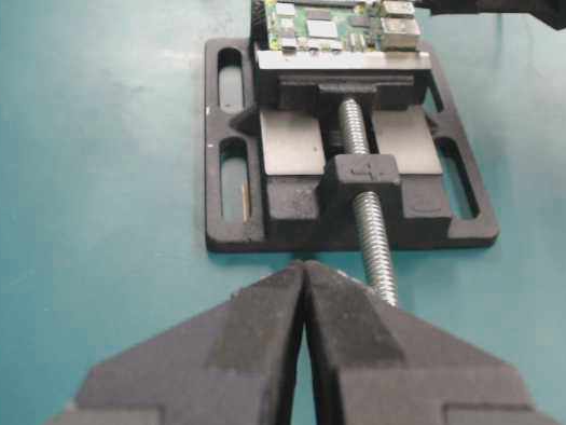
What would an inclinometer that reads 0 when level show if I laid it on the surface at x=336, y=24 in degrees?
Approx. 3°.
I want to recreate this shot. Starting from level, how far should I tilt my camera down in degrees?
Approx. 47°.
